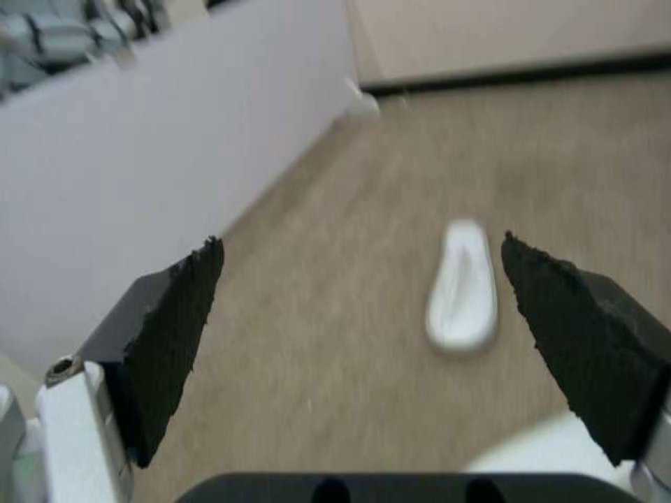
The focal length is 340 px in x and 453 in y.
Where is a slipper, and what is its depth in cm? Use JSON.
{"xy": [463, 287], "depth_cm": 57.7}
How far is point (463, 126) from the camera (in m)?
1.036
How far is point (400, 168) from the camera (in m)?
0.975
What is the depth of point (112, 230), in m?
0.745
